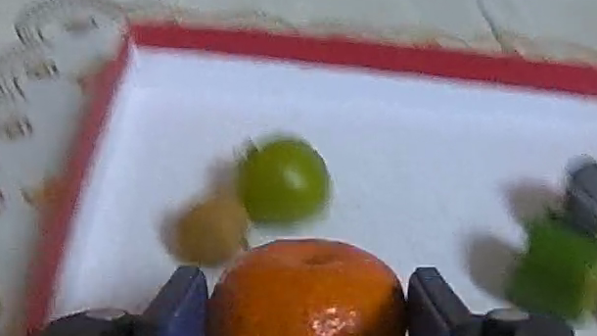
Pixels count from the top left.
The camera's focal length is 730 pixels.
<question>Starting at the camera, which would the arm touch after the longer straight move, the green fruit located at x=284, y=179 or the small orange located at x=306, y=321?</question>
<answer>the green fruit</answer>
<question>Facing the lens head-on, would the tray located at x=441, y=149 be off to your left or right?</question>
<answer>left</answer>
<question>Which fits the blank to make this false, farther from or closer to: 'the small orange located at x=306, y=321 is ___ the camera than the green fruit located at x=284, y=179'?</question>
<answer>farther from</answer>
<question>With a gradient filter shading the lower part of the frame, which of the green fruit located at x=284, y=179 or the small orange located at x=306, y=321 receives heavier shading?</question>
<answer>the small orange</answer>
